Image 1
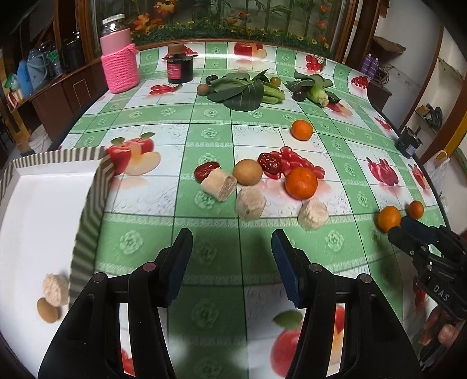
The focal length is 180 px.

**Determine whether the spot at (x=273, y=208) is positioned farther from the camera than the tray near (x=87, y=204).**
yep

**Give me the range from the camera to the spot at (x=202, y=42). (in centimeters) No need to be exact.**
36 centimeters

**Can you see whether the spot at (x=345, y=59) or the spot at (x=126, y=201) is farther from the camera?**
the spot at (x=345, y=59)

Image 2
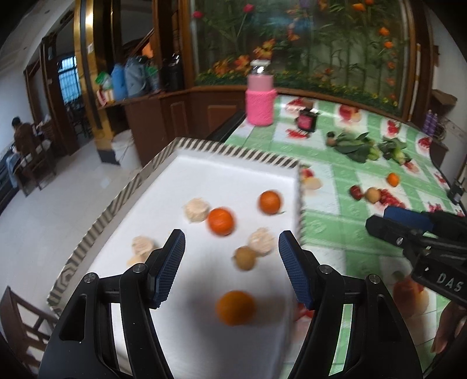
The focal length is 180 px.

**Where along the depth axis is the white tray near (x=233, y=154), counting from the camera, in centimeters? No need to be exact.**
30 centimeters

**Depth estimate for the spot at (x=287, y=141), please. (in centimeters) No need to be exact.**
41 centimeters

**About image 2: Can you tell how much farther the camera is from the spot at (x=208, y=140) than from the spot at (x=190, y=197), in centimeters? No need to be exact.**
16 centimeters

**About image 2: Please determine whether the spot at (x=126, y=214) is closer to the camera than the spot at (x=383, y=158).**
yep

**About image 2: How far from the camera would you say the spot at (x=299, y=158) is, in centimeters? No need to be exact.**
35 centimeters

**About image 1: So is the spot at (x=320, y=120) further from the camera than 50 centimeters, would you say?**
nope

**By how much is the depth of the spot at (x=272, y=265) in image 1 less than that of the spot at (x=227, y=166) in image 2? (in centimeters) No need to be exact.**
17 centimeters

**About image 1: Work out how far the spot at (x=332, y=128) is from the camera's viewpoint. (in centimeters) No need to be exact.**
27 centimeters

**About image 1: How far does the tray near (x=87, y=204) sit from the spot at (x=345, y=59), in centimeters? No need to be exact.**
182 centimeters

